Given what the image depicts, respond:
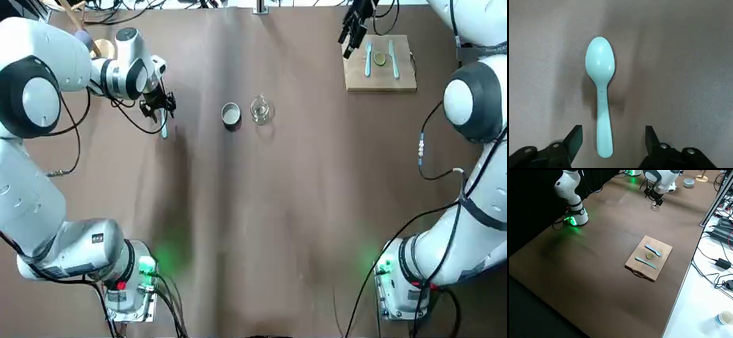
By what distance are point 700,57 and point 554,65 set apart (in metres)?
0.172

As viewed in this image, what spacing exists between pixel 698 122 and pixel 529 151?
7.34 inches

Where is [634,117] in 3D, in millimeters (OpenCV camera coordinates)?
(17, 42, 178)

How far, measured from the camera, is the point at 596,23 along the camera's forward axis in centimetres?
14.8

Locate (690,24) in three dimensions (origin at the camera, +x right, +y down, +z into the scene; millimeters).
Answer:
(75, -68, 147)

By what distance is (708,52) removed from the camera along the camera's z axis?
15.5 centimetres

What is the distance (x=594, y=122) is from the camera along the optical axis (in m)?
0.180

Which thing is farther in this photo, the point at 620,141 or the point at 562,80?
the point at 620,141

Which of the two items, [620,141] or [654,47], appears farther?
[620,141]

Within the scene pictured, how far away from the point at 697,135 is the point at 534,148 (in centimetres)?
19.0

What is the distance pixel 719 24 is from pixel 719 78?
61mm

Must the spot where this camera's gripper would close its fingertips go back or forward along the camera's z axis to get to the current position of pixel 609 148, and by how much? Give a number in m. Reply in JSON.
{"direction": "forward", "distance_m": 0.027}

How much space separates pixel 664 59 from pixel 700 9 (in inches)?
2.48

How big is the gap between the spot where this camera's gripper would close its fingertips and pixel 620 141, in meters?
0.041

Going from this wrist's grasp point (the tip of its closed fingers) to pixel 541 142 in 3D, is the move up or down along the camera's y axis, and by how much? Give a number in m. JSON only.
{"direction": "down", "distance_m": 0.029}

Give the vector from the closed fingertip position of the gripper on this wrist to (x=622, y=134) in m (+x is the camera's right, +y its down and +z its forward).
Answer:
(0.010, 0.016, 0.029)

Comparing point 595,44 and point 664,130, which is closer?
point 595,44

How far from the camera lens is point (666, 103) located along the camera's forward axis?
6.79 inches

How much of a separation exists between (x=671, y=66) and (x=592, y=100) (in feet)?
0.342

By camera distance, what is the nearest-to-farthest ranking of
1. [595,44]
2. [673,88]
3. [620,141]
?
1. [595,44]
2. [673,88]
3. [620,141]

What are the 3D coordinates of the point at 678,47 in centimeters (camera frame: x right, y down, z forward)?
(6.5, -4.4, 15.4)

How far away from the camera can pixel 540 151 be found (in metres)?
0.104

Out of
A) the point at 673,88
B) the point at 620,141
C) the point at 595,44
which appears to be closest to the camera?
the point at 595,44

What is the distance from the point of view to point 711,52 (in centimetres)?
15.5

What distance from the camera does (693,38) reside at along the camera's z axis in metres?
0.151

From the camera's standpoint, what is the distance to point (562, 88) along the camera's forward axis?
168 millimetres

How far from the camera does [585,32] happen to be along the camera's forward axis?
15.1 centimetres
